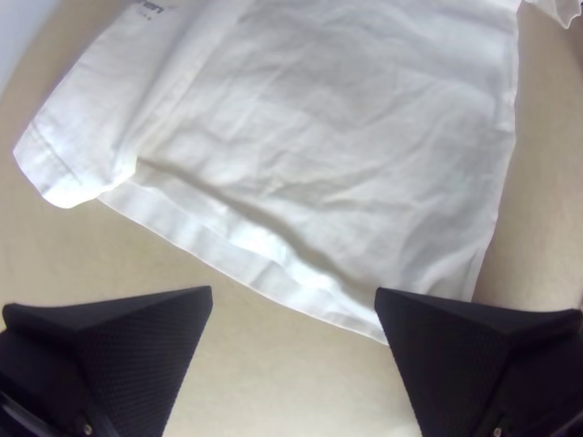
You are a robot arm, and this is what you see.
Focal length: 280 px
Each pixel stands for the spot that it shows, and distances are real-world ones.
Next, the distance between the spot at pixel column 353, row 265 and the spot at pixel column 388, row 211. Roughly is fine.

That's roughly 4 centimetres.

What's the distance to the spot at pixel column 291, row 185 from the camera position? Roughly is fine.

It's roughly 16 centimetres from the lens.

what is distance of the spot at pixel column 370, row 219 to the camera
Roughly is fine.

The depth is 16 centimetres.

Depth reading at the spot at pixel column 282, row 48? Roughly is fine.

Maybe 17 centimetres.

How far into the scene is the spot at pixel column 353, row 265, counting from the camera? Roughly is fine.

Somewhere near 16 centimetres.

